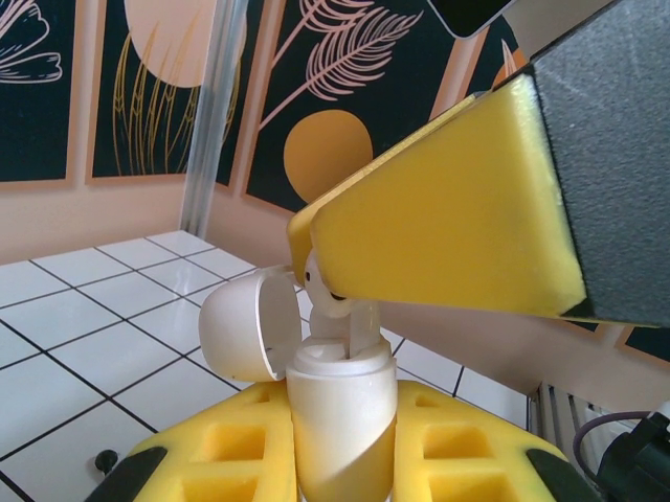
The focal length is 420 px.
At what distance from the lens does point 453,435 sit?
0.070 meters

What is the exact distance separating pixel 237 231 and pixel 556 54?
83.5 cm

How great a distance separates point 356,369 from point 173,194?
2.728 ft

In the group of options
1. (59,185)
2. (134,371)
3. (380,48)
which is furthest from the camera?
(380,48)

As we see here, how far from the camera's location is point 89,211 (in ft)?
2.179

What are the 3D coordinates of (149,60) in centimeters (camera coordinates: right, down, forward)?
(-29.6, -31.2, 66.1)

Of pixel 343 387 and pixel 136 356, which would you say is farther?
pixel 136 356

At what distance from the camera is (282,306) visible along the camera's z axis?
90 millimetres

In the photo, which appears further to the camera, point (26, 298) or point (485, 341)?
point (485, 341)

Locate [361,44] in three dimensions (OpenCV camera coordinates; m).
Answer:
(0.048, -0.348, 0.685)

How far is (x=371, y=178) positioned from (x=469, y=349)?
27.80 inches

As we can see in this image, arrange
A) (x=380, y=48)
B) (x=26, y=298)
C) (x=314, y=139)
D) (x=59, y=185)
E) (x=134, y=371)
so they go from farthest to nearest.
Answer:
(x=314, y=139) > (x=380, y=48) > (x=59, y=185) > (x=26, y=298) > (x=134, y=371)

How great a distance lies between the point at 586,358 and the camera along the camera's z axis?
638 mm

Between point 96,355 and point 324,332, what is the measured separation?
464 millimetres

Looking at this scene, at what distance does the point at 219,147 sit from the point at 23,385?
56.0cm

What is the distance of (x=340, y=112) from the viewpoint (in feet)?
2.377

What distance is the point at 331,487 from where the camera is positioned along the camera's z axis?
6.9cm

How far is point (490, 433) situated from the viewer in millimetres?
67

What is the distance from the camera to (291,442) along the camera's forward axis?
0.210 ft

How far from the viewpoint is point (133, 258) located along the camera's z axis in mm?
677

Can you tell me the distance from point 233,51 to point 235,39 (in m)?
0.022

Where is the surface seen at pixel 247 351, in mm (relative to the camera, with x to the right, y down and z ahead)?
(-15, 17, 72)

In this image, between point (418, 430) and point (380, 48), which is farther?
point (380, 48)
